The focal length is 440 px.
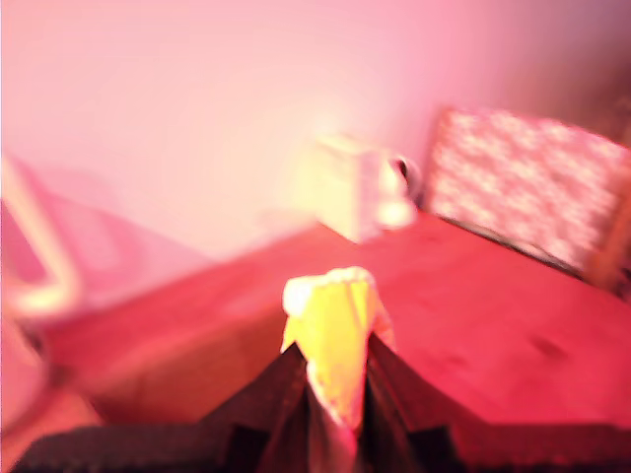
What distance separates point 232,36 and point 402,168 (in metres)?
0.32

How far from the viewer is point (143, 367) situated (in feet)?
0.86

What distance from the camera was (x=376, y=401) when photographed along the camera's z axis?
0.10 meters

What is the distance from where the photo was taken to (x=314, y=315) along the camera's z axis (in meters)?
0.10

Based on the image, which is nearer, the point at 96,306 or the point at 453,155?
the point at 96,306

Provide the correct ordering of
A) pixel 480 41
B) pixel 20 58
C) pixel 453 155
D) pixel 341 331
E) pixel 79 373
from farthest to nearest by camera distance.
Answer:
1. pixel 480 41
2. pixel 453 155
3. pixel 79 373
4. pixel 20 58
5. pixel 341 331

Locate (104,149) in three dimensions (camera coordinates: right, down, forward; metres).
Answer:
(-0.243, -0.104, 0.508)

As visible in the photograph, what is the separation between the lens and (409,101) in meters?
0.78

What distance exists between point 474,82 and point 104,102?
2.199 feet

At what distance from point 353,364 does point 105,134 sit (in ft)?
1.62

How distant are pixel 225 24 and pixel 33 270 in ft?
1.13

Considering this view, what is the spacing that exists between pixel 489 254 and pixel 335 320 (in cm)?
62.9

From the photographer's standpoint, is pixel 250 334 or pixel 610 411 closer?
pixel 250 334

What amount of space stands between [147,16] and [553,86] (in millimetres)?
931

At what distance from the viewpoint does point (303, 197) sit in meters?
0.72

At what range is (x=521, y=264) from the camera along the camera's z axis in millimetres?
652

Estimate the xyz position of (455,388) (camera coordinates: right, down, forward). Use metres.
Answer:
(0.141, 0.153, 0.461)

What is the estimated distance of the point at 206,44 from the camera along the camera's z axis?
0.53 metres

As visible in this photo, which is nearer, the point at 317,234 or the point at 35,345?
the point at 35,345

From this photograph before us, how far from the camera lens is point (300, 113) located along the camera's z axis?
64.9 centimetres

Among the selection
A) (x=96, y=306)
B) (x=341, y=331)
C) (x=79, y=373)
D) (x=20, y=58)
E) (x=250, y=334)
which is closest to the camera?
(x=341, y=331)

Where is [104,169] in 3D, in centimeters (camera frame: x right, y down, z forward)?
(-24.8, -8.2, 51.8)

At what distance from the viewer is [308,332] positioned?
105 millimetres
